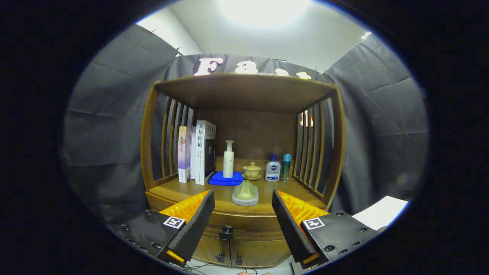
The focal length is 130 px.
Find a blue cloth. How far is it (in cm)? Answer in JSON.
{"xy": [218, 180], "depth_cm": 43.4}
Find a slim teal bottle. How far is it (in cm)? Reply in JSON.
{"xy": [287, 157], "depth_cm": 50.4}
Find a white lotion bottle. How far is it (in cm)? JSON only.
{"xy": [228, 165], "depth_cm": 49.7}
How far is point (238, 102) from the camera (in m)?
0.488
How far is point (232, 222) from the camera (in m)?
0.246
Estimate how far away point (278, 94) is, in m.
0.378
